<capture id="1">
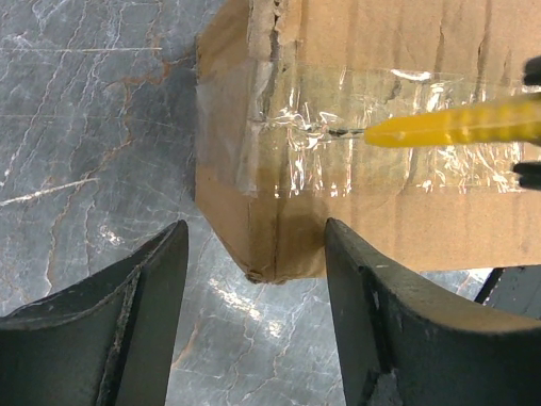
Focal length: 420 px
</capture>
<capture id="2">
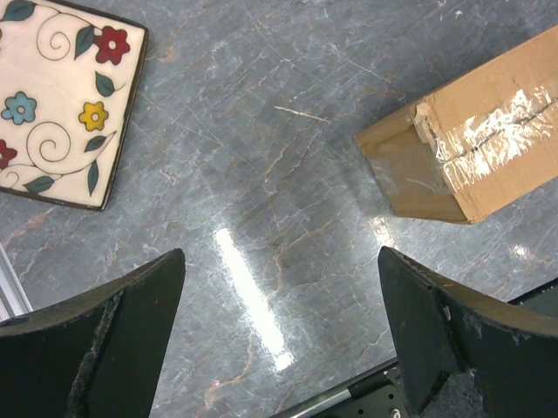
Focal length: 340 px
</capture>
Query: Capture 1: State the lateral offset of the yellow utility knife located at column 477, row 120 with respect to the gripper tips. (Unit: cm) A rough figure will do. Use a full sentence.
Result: For the fingers to line up with the yellow utility knife located at column 477, row 120, the hand should shift 5 centimetres to the right.
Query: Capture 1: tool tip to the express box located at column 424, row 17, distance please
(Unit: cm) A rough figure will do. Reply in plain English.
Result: Straight-line range from the fingertips to the express box located at column 424, row 17: 10 centimetres.
